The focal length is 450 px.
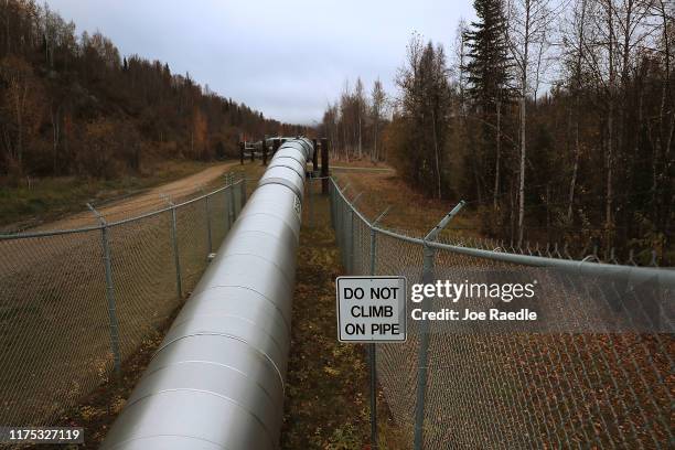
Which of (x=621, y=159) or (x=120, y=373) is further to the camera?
(x=621, y=159)

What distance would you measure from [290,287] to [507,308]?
322cm

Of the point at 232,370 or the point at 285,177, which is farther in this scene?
the point at 285,177

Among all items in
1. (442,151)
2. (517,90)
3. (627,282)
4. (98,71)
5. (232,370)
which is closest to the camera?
(627,282)

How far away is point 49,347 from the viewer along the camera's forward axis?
21.2 feet

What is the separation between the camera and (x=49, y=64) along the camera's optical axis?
176 ft

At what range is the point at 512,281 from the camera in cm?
473

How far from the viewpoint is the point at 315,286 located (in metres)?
10.2

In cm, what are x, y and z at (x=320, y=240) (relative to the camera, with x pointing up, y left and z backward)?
(-51, 55, -1434)

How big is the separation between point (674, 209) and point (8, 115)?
34949 millimetres

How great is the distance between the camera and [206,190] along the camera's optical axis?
25172 mm

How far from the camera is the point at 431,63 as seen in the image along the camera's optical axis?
1243 inches

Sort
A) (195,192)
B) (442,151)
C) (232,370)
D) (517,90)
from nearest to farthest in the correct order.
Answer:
(232,370), (517,90), (195,192), (442,151)

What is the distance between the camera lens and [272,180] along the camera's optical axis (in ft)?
38.9

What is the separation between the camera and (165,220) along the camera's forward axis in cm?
1521

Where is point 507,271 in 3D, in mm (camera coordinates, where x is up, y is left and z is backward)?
(-523, -1902, -4988)

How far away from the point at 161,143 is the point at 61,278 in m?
51.6

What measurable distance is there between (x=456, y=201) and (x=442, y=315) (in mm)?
25059

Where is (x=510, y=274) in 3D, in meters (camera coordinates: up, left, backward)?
(-0.56, -1.98, -5.12)

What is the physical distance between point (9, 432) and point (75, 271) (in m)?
5.78

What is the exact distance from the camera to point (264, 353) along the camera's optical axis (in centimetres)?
436

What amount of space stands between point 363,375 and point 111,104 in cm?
6169
